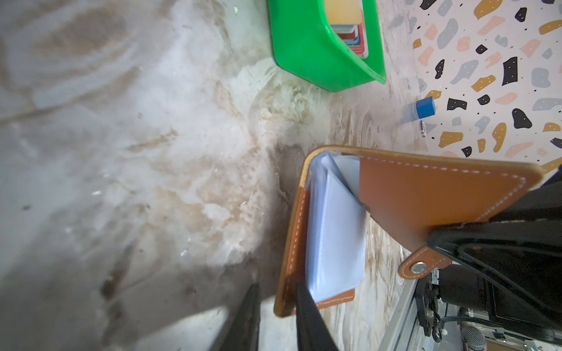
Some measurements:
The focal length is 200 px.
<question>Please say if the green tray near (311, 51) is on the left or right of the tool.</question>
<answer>right</answer>
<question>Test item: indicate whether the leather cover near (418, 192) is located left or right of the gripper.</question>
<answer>right</answer>
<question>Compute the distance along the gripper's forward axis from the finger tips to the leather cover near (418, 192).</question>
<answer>about 1.9 cm</answer>
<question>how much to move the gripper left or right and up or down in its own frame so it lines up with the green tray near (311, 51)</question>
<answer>1.9 cm to the right, then 9.9 cm up</answer>
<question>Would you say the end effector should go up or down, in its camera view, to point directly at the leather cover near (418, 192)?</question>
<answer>up</answer>
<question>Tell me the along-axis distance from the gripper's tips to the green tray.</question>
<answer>about 6.7 cm</answer>
